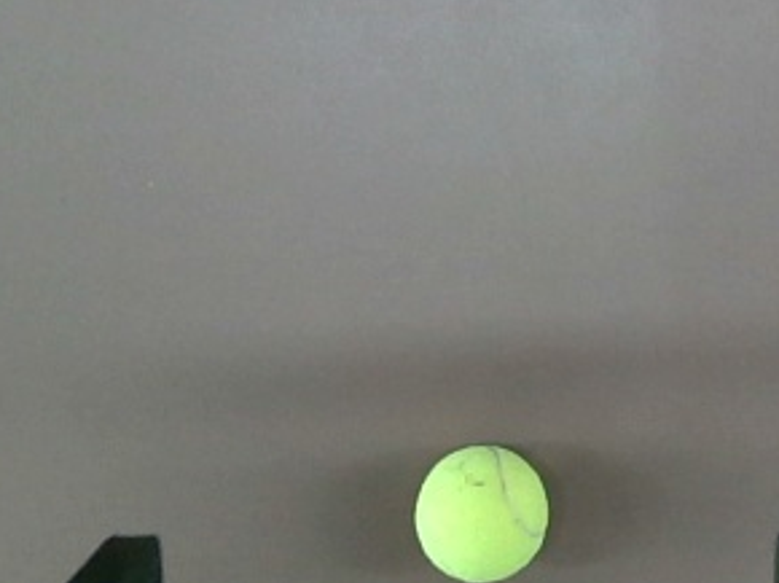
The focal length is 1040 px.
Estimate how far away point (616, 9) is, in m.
0.55
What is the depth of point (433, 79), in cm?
54.5
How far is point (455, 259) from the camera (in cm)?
55.0
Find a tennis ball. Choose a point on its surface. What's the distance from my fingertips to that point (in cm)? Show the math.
Where the fingertips would meet: at (472, 555), depth ≈ 16.4 cm
Tennis ball: at (484, 498), depth ≈ 50.1 cm
Forward = object depth - fingertip depth = 50.1 - 16.4 = 33.7 cm
Right of the fingertips ≈ -1.5 cm
Down from the fingertips ≈ 10.0 cm
Total distance = √(forward² + right² + down²) = √(33.7² + (-1.5)² + 10.0²) = 35.2 cm
